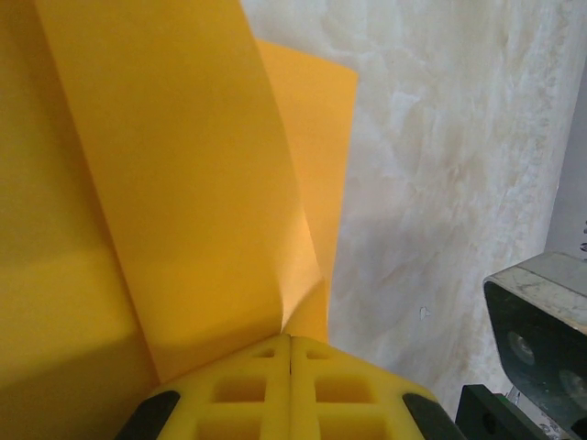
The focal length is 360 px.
Prompt: What lateral offset separates the paper at pixel (x=183, y=183) from the gripper's fingertips? Use meters.
Response: left 0.02 m

Prompt: how far up or down should you move the gripper, in its own frame, to line up on the paper at pixel (x=183, y=183)? Use meters.
Response: up 0.05 m

